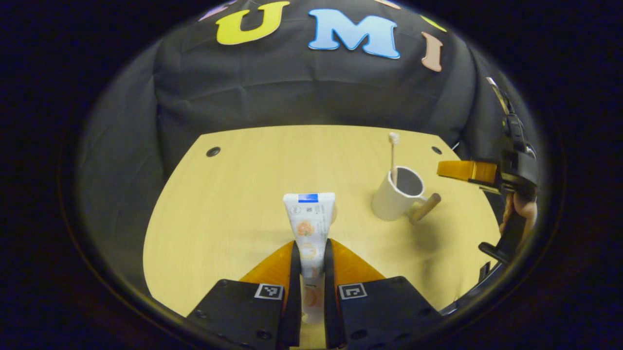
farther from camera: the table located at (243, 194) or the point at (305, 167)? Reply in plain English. The point at (305, 167) is more distant.
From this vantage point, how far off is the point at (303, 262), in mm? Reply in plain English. The camera is 116 millimetres from the point at (303, 262).
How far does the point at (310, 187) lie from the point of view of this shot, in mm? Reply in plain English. Depth: 369 millimetres.
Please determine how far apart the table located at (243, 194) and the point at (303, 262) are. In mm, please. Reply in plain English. 278 millimetres
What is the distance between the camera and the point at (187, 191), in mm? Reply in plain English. Depth: 333 millimetres.
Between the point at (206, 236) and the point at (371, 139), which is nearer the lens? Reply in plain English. The point at (206, 236).
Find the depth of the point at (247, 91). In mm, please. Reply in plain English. The point at (247, 91) sits about 559 millimetres away.
